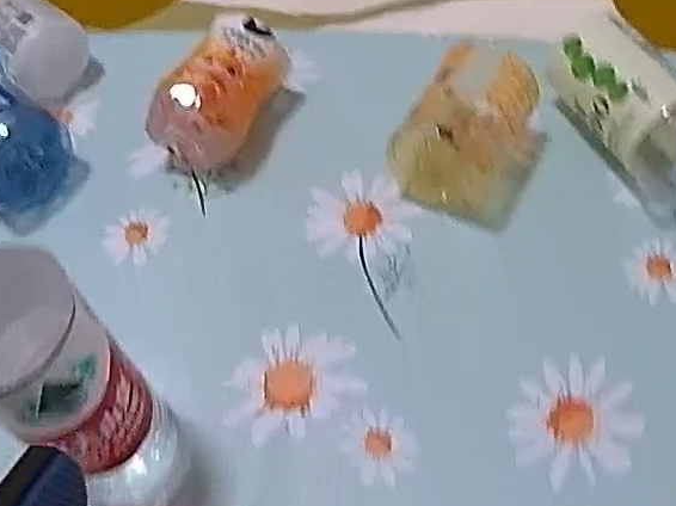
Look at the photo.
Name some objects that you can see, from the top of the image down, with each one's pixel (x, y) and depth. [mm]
clear plastic bottle: [203, 111], 384 mm
yellow container: [468, 144], 359 mm

